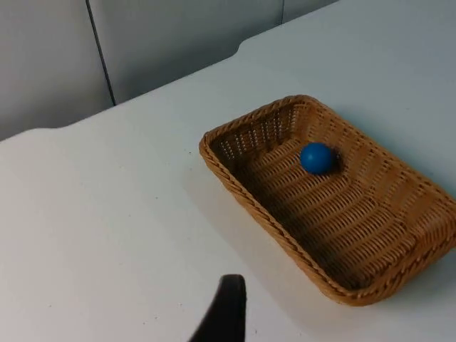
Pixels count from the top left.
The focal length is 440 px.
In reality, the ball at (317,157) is 0.05 m wide.
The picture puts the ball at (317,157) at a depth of 0.60 m.
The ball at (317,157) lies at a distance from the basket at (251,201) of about 0.13 m.
